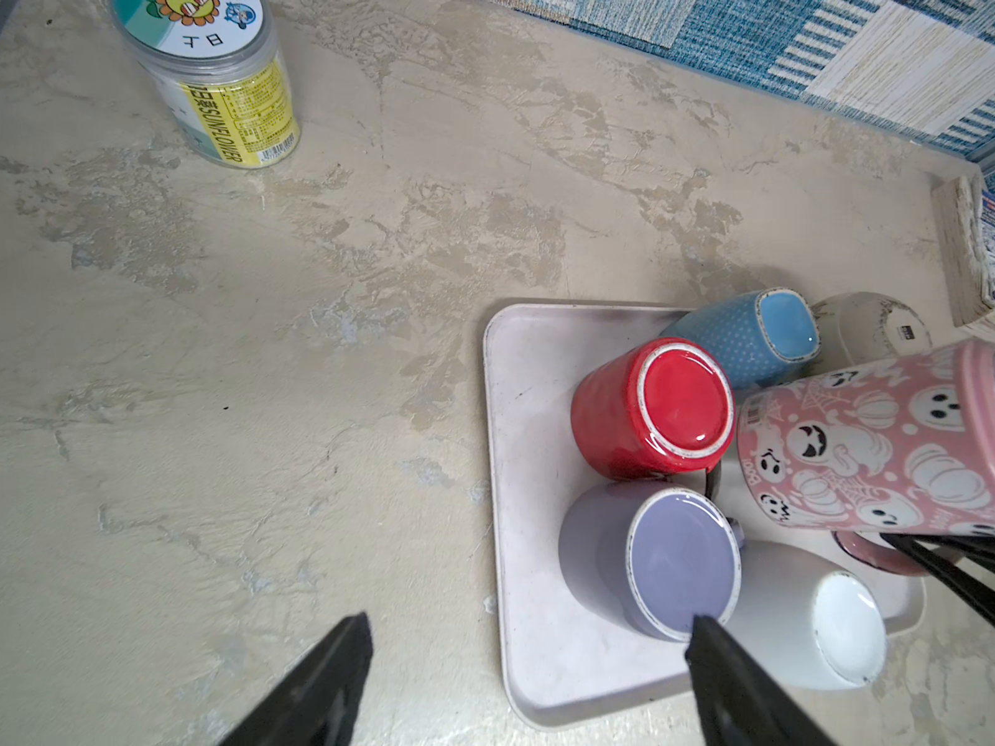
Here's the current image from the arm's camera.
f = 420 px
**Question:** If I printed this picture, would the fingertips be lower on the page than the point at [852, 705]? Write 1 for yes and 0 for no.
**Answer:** 0

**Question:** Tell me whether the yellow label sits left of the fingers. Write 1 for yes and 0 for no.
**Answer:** 1

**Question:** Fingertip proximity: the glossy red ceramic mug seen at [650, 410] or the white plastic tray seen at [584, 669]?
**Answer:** glossy red ceramic mug

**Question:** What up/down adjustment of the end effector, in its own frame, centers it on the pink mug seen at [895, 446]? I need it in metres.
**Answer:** 0.037 down

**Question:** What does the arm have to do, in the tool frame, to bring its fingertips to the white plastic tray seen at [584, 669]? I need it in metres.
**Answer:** 0.039 to the right, then 0.213 down, then 0.102 forward

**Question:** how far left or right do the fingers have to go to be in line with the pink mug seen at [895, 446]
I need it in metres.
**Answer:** 0.179 to the right

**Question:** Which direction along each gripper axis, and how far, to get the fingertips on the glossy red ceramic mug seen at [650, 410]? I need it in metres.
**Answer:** 0.077 to the right, then 0.052 down, then 0.153 forward

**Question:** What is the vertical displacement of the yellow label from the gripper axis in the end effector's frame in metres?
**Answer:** 0.101 up

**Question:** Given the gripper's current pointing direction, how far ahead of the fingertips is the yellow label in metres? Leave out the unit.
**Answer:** 0.259

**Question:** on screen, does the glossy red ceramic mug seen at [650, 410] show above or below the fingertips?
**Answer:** above

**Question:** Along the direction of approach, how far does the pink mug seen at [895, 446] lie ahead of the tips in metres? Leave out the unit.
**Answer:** 0.098

